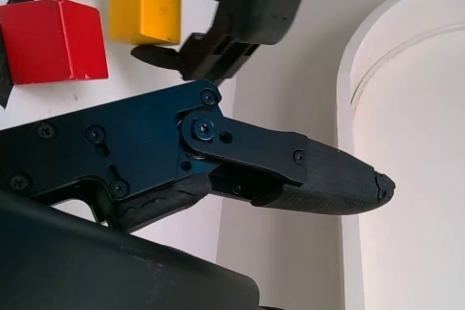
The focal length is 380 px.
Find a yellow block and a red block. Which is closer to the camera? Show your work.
Yellow block: pixel (140, 21), depth ≈ 34.2 cm
Red block: pixel (53, 36), depth ≈ 23.7 cm
Compare the depths: 23.7 < 34.2
Closer to the camera: red block
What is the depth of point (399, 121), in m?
0.692
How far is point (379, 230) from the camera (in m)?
0.623
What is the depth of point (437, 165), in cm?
64.4
